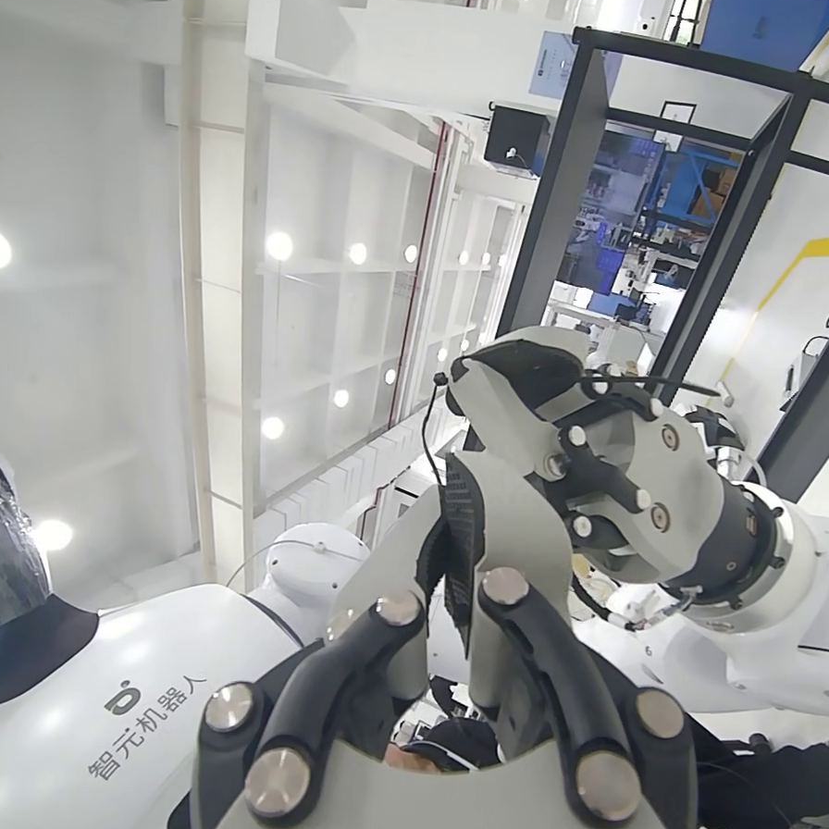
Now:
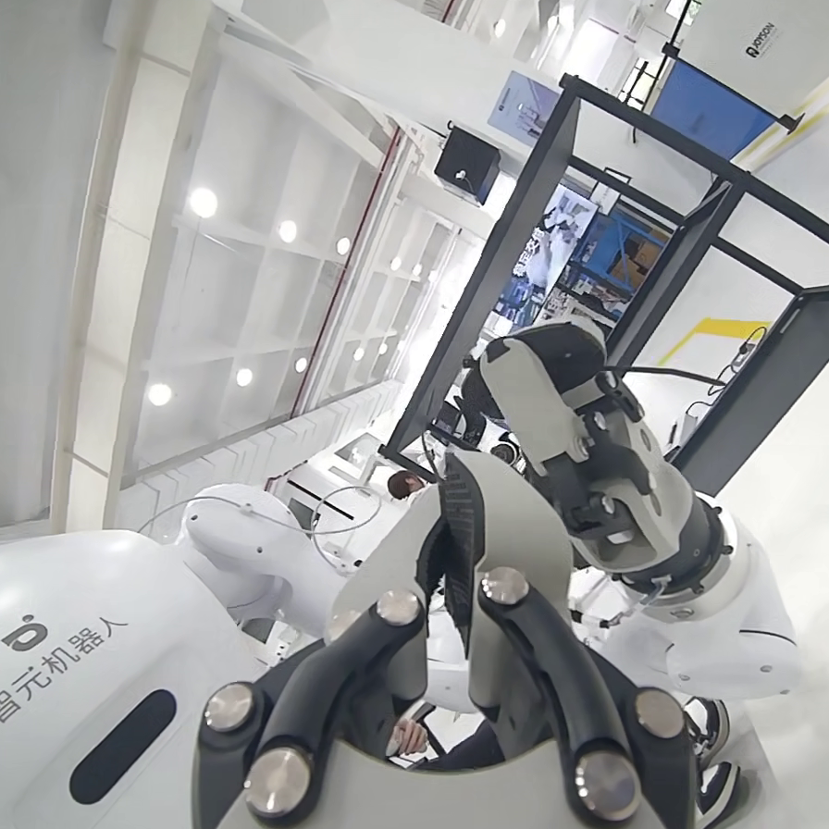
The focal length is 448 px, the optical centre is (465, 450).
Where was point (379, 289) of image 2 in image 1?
[452, 286]
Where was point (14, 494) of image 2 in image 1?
[170, 533]
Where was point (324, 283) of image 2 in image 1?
[399, 294]
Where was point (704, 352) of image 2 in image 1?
[816, 277]
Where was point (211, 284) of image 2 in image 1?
[299, 319]
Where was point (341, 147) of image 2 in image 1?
[393, 159]
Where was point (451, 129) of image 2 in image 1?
[494, 109]
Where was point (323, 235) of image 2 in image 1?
[391, 248]
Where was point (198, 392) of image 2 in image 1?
[305, 420]
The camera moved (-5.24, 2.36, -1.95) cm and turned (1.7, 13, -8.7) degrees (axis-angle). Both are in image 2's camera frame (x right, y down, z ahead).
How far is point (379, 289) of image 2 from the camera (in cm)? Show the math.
In image 1: (452, 286)
Lens distortion: small
With the camera's turn undone = (452, 286) rotated by (-1.7, -13, 8.7) degrees = (374, 289)
Disparity in x = 374 - 379 = -5 px, too small to triangulate
Estimated depth: about 498.6 cm
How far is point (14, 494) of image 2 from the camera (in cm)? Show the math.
In image 1: (170, 533)
Lens distortion: too large to triangulate
Estimated depth: about 274.7 cm
